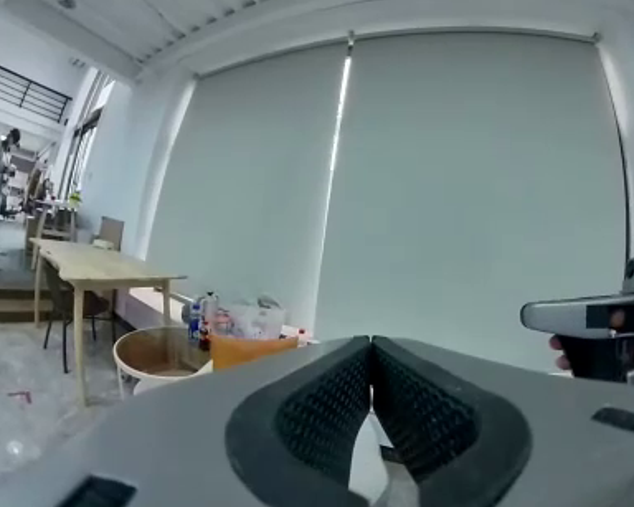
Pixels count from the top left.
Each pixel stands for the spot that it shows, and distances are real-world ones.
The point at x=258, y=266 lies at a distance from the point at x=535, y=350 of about 169.9 cm.
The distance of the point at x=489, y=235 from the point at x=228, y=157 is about 185.4 cm.
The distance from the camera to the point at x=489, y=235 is 105.3 cm.
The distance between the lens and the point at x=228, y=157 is 183.1 cm.
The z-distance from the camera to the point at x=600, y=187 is 75.3 cm.
